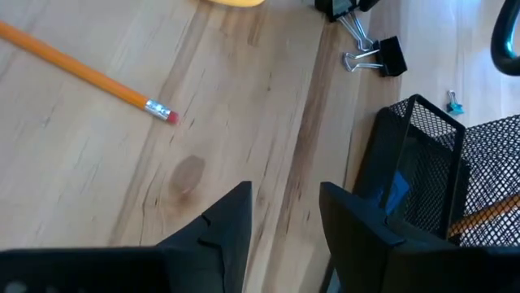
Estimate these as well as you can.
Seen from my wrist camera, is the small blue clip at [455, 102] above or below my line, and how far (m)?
0.007m up
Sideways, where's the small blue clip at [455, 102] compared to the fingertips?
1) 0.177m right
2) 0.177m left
1)
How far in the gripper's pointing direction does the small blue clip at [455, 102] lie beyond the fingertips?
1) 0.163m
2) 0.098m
1)
